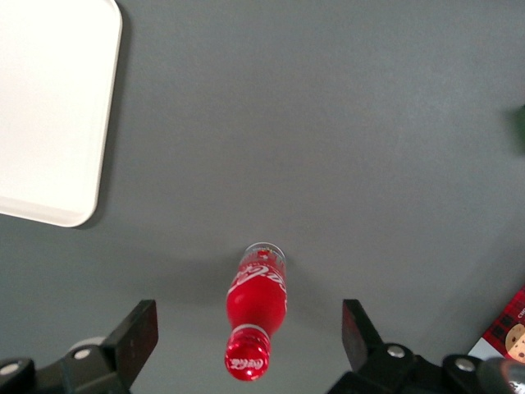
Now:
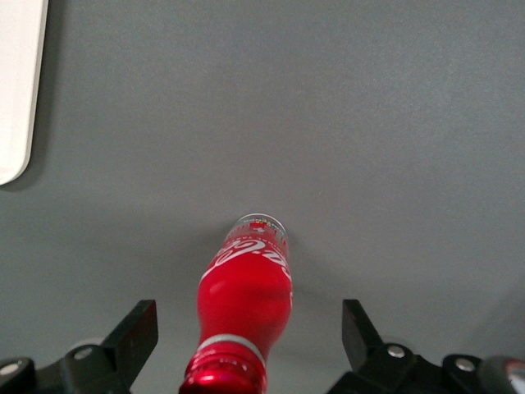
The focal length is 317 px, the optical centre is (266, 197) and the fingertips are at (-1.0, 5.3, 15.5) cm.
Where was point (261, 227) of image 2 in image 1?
[265, 254]
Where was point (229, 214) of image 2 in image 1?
[241, 243]
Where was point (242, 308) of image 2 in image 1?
[255, 311]
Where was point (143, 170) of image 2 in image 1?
[178, 207]
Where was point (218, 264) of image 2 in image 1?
[239, 284]
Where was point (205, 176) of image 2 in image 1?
[223, 214]
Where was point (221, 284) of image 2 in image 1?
[241, 296]
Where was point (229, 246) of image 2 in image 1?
[244, 270]
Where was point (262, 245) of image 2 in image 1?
[267, 269]
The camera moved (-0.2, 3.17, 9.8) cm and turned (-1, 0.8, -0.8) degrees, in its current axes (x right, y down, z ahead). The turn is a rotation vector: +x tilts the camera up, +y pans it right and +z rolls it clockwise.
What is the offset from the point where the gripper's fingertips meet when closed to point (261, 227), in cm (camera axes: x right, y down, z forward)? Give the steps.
Match in image 1: (265, 254)
Lens distortion: small
Corrected for the turn = (265, 254) rotated by (1, -0.8, 0.8) degrees = (260, 248)
Parallax in y = 248 - 227 = 21 px
Pixels from centre = 248 - 197 = 51 px
Depth = (focal length × move down - pixels from centre × move ahead) / parallax = (317 × 3.17 - 51 × 9.8) / 21 = (1004.89 - 499.8) / 21 = 505.09 / 21 = 24.1 cm
Right of the camera = (x - centre x) × depth / focal length = (261 - 266) × 24.1 / 317 = -0.4 cm
Down from the camera = (y - centre y) × depth / focal length = (227 - 197) × 24.1 / 317 = 2.3 cm
From the fingertips = (right, down, depth) - fingertips = (-0.4, 2.3, 24.1) - (-1.0, 5.3, 15.5) = (0.6, -3.0, 8.6) cm
Between the fingers? no
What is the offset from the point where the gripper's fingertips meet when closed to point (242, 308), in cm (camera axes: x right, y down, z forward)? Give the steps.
Match in image 1: (255, 311)
Lens distortion: small
Corrected for the turn = (255, 311) rotated by (1, -0.8, 0.8) degrees = (249, 305)
Parallax in x = 249 - 242 = 7 px, too small to triangulate
Depth ≈ 13.9 cm
Right of the camera = (x - centre x) × depth / focal length = (242 - 266) × 13.9 / 317 = -1.1 cm
Down from the camera = (y - centre y) × depth / focal length = (308 - 197) × 13.9 / 317 = 4.9 cm
From the fingertips = (right, down, depth) - fingertips = (-1.1, 4.9, 13.9) - (-1.0, 5.3, 15.5) = (-0.1, -0.4, -1.6) cm
Between the fingers? yes
